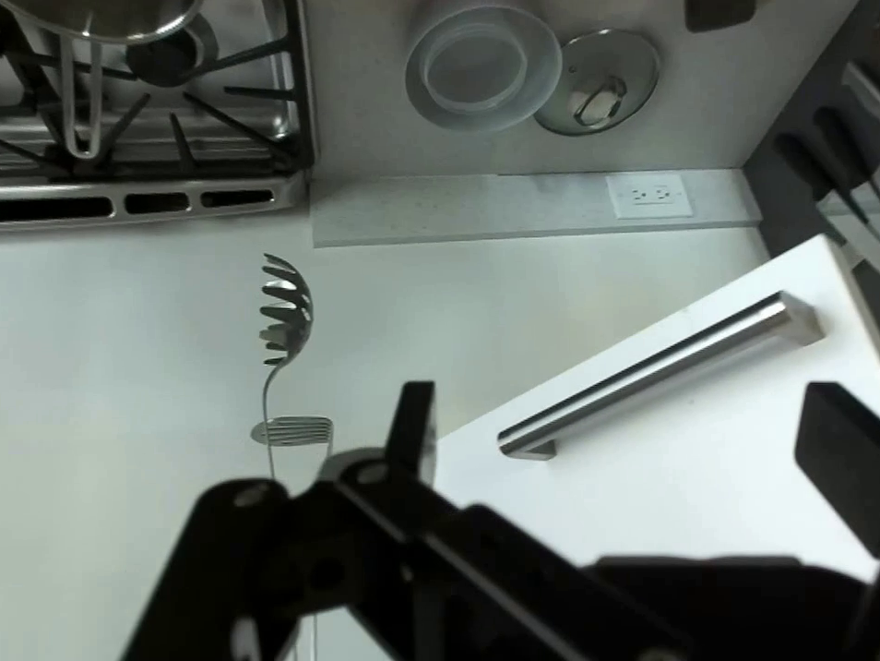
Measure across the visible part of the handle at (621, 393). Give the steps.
Physical size ~ 17.8 cm
Edge pixels: (499, 448), (813, 309)
Apparent size = sqrt((813 - 499)**2 + (448 - 309)**2) = 343 px
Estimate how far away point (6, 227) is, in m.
0.820
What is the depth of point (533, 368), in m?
0.901
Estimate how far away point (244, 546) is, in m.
0.095
